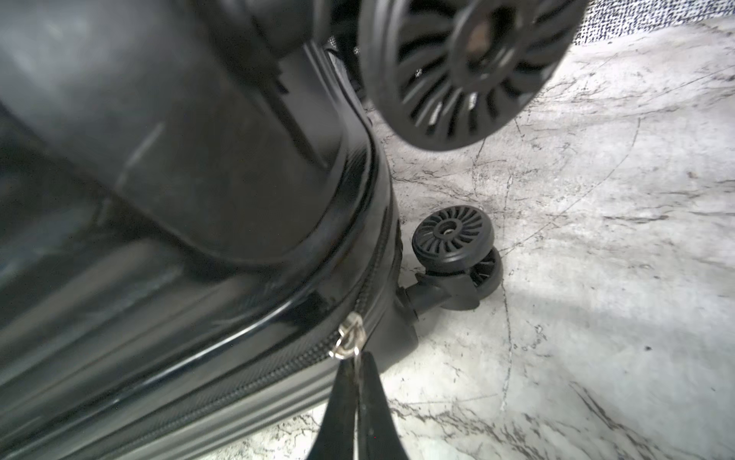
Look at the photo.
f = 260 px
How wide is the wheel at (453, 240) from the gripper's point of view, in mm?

47 mm.

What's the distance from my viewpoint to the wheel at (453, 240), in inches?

6.0 in.

